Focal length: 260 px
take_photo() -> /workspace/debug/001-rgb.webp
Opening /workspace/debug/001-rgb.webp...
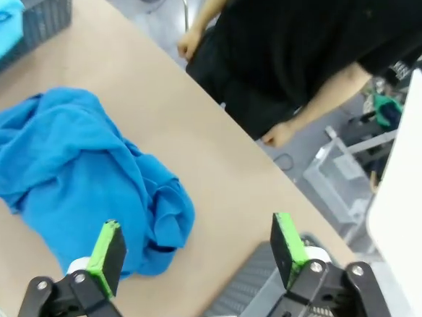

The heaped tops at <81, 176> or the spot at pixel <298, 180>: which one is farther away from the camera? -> The spot at pixel <298, 180>
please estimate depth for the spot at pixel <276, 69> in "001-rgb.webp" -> Approximately 54.9 cm
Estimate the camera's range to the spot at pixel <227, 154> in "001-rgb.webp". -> Approximately 51.9 cm
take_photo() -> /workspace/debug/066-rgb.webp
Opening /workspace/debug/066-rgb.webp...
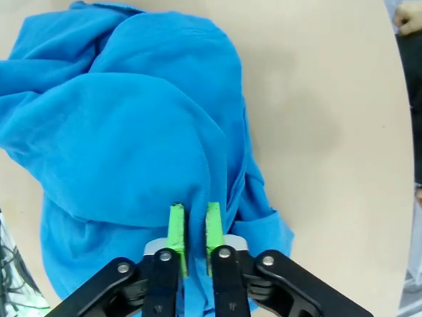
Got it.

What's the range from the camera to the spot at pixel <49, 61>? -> Approximately 16.5 cm
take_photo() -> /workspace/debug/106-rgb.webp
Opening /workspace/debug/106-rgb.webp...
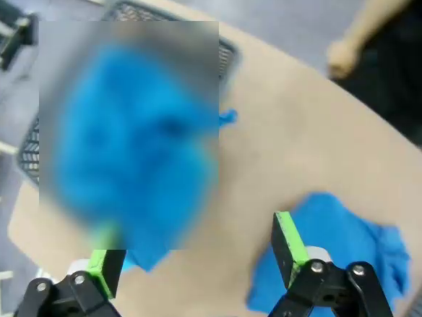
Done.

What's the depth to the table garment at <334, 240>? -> Approximately 32.7 cm
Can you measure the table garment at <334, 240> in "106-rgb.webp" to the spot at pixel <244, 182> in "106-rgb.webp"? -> Approximately 17.4 cm
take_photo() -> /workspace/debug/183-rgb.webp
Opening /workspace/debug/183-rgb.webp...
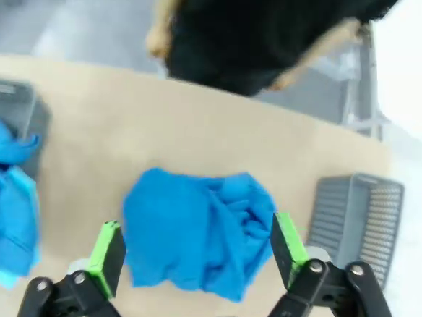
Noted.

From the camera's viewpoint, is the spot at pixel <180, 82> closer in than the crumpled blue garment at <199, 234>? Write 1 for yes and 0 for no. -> 0
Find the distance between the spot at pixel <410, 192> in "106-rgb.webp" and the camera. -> Approximately 41.9 cm
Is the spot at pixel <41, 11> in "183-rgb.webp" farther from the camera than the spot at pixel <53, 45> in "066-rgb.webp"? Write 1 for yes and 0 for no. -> 1
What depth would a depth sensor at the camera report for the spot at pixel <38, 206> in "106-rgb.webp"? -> Approximately 43.8 cm
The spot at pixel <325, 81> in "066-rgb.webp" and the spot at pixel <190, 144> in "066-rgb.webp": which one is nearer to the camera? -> The spot at pixel <190, 144> in "066-rgb.webp"
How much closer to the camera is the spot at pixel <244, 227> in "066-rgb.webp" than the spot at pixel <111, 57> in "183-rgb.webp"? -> 112.2 cm
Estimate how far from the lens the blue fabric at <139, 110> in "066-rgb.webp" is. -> Approximately 13.9 cm
